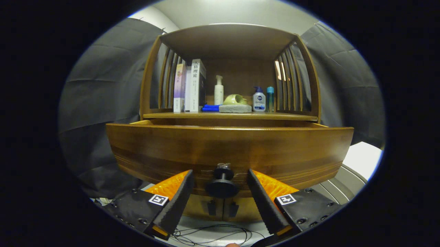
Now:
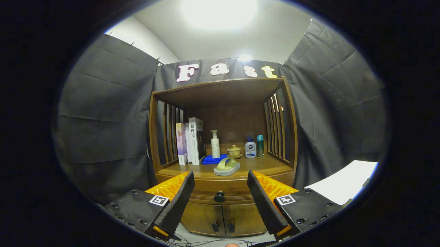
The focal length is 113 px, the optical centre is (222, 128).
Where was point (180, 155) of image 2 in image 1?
[177, 98]
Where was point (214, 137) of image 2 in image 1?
[219, 83]
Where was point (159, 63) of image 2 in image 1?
[163, 32]
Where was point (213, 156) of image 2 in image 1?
[216, 104]
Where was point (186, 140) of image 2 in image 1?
[185, 83]
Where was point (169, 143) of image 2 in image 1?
[165, 89]
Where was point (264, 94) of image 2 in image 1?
[275, 49]
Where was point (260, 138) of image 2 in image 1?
[270, 90]
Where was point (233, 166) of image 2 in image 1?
[245, 104]
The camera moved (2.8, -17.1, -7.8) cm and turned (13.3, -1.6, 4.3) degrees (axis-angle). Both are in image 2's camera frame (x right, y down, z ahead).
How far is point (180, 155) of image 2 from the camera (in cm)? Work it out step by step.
Match in image 1: (177, 98)
Lens distortion: too large to triangulate
Depth by eye ~ 50.5 cm
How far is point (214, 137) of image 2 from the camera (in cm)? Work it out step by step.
Match in image 1: (219, 83)
Lens distortion: too large to triangulate
Depth by eye ~ 61.5 cm
